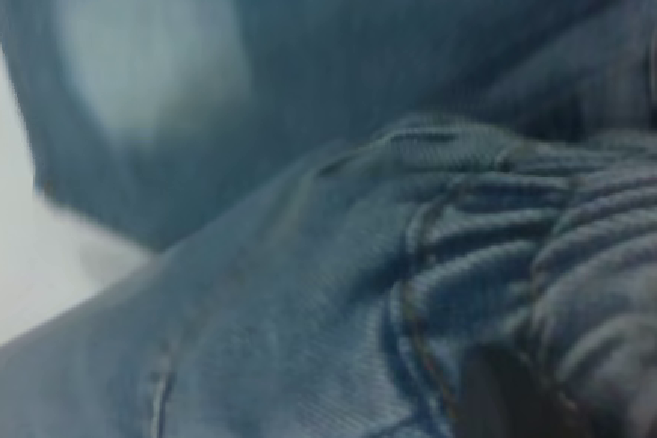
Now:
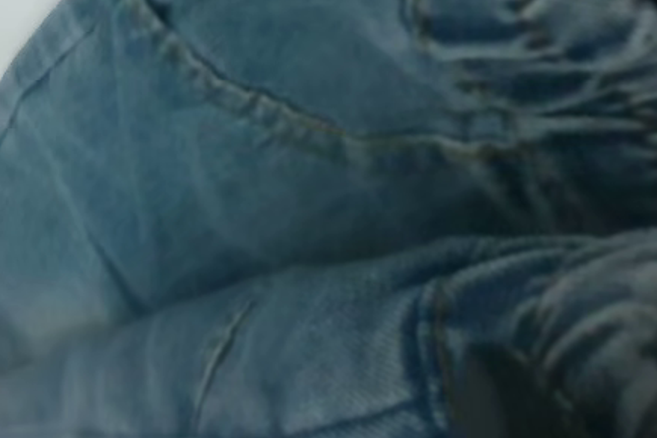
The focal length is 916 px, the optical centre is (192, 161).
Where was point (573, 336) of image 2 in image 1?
moved
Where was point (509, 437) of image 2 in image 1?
on the gripper
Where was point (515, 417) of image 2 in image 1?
on the gripper
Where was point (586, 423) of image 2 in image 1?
on the gripper
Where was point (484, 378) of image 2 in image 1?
on the gripper
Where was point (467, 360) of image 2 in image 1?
on the gripper
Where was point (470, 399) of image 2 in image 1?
on the gripper
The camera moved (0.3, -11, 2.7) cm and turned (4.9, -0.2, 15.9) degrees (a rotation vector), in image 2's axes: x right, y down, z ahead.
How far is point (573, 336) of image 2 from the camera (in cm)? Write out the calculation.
Match in image 1: it moved, so can't triangulate
Depth by eye ≈ 11.4 cm
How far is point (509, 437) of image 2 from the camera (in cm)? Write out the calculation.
Match in image 1: it moves with the camera, so can't triangulate
Depth by eye ≈ 9.8 cm
